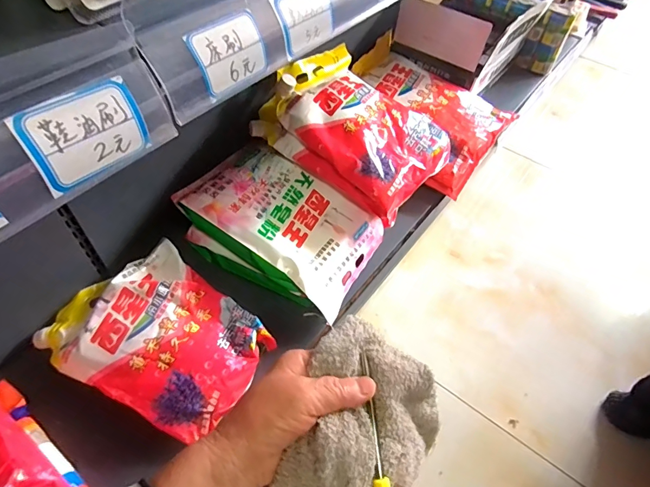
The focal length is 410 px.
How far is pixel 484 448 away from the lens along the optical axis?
2.468 ft

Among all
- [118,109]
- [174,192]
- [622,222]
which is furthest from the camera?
[622,222]

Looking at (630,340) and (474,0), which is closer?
(630,340)

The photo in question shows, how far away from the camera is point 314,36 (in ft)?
0.934

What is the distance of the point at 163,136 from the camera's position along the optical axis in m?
0.221

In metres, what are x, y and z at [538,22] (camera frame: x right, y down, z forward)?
(0.610, -0.632, 1.174)

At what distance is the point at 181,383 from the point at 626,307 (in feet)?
3.186

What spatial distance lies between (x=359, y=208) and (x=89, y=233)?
17.79 inches

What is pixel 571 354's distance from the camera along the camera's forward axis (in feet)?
2.830

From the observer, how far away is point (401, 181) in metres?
0.710

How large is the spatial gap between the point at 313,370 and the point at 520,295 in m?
0.809

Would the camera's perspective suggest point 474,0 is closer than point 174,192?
No

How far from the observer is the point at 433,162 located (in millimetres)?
767

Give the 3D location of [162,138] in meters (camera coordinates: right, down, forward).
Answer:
(-0.087, -0.056, 0.220)

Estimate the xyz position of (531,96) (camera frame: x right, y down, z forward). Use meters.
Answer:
(0.594, -0.425, 1.183)

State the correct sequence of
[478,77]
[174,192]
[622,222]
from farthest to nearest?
[622,222] > [478,77] > [174,192]

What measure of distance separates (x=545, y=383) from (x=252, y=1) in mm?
867

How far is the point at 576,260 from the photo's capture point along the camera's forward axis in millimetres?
1042

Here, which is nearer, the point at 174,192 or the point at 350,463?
the point at 350,463

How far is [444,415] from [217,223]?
21.76 inches

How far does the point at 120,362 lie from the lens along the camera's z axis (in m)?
0.593

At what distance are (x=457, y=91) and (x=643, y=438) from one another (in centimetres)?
80.5

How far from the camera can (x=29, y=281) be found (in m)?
0.604
